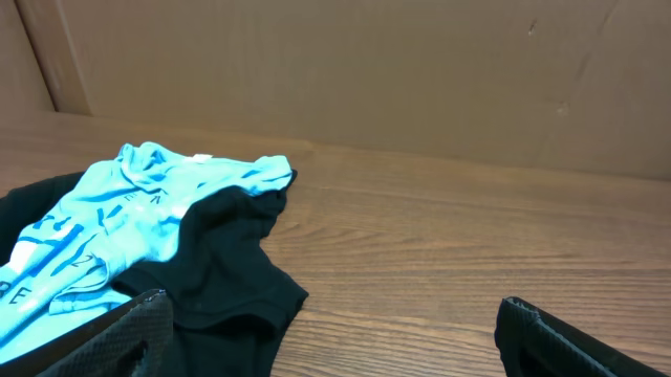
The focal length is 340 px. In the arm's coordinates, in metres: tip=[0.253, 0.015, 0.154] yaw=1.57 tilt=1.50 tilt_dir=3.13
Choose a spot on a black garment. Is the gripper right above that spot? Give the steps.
Black garment: at (226, 266)
Where the gripper would land: below the image
Gap right in the image ≈ -0.083 m
Gap up in the image ≈ 0.166 m
Image right, in the arm's axes = (cos(yaw), sin(yaw)) = (cos(1.57), sin(1.57)) = (0.001, 1.000)
Image up, in the arm's axes = (-sin(yaw), cos(yaw)) = (-1.000, 0.001)
Move = gap right * image right + gap up * image up = -0.083 * (0.001, 1.000) + 0.166 * (-1.000, 0.001) = (-0.166, -0.083) m
Goal = tip + move = (0.253, 0.015) + (-0.166, -0.083) = (0.087, -0.068) m
Distance to move = sqrt((-0.166)^2 + (-0.083)^2) = 0.186 m
Lined up (within 0.02 m)? 0.186 >= 0.02, so no
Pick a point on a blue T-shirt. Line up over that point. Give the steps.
Blue T-shirt: at (115, 204)
Where the gripper would land: below the image
Gap right in the image ≈ -0.213 m
Gap up in the image ≈ 0.227 m
Image right, in the arm's axes = (cos(yaw), sin(yaw)) = (cos(1.57), sin(1.57)) = (0.001, 1.000)
Image up, in the arm's axes = (-sin(yaw), cos(yaw)) = (-1.000, 0.001)
Move = gap right * image right + gap up * image up = -0.213 * (0.001, 1.000) + 0.227 * (-1.000, 0.001) = (-0.227, -0.213) m
Goal = tip + move = (0.253, 0.015) + (-0.227, -0.213) = (0.026, -0.198) m
Distance to move = sqrt((-0.227)^2 + (-0.213)^2) = 0.311 m
Lined up already (within 0.02 m)? 0.311 >= 0.02, so no
